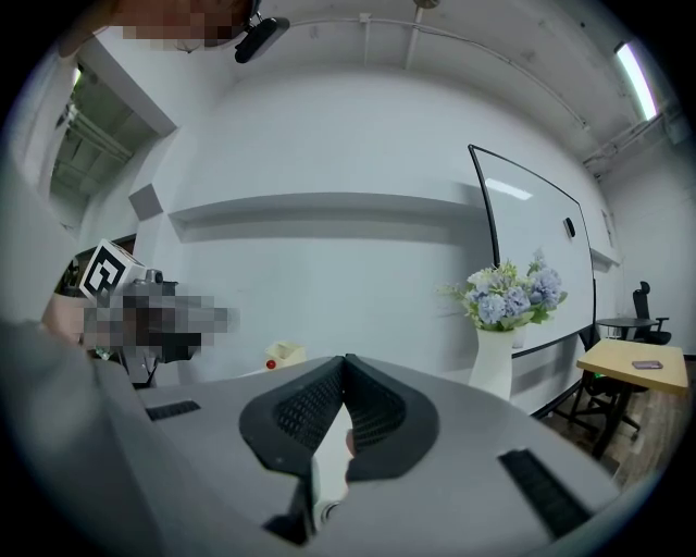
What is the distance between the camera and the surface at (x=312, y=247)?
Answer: about 80.9 centimeters
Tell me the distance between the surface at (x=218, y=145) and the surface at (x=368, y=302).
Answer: about 138.8 centimeters
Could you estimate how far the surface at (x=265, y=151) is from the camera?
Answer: about 70.9 centimeters
